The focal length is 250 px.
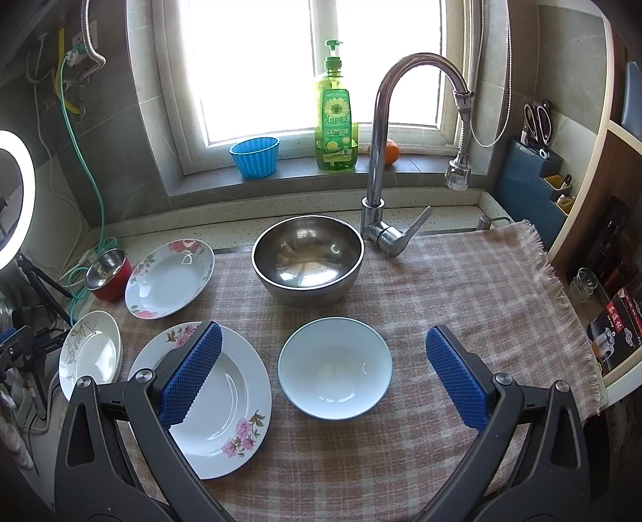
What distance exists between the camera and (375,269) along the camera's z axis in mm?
380

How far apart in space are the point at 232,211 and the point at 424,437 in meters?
0.546

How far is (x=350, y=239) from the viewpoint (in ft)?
1.115

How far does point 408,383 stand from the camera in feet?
0.824

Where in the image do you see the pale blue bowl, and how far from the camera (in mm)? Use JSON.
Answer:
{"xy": [335, 368], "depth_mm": 253}

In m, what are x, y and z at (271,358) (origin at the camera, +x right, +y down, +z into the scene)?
(-0.063, 0.127, 0.282)

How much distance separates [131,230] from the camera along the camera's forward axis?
20.80 inches

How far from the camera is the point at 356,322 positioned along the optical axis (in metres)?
0.254

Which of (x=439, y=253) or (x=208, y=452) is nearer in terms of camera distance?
(x=208, y=452)

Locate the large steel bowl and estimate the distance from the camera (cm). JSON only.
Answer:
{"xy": [306, 261], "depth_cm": 35.3}

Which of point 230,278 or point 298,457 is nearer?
point 298,457

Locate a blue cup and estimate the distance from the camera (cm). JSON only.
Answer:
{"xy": [254, 157], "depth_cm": 46.7}

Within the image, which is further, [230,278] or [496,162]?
[496,162]

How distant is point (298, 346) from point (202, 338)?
167mm

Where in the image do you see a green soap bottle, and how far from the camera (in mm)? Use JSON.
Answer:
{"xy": [335, 120], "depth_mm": 433}

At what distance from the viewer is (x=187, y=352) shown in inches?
3.19

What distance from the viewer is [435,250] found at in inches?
16.07

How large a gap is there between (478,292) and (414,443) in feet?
0.818

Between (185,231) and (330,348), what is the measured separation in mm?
467

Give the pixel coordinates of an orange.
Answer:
(391, 151)

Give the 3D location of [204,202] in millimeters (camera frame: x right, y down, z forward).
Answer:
(-273, -121, 520)

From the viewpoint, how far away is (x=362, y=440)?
0.208 metres
